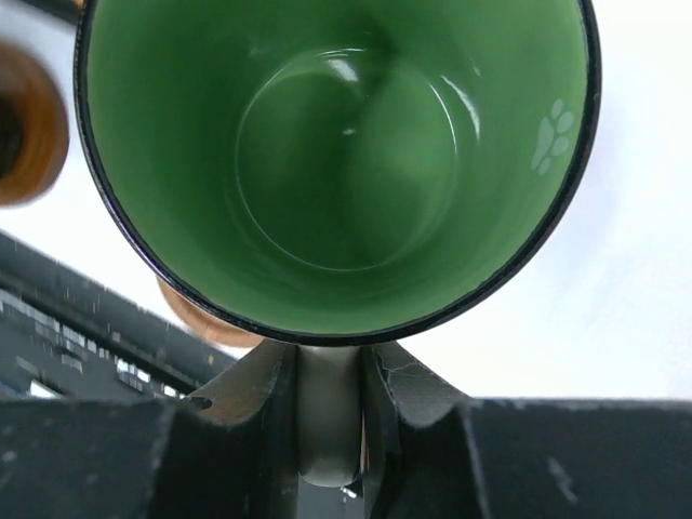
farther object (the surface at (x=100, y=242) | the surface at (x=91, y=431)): surface at (x=100, y=242)
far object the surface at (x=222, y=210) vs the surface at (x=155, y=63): surface at (x=222, y=210)
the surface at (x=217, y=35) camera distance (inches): 4.7
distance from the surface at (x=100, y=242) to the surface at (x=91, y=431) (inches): 11.8
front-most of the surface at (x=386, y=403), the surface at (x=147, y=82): surface at (x=386, y=403)
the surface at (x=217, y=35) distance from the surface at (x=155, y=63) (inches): 0.8
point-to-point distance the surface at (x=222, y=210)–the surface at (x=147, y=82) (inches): 1.6
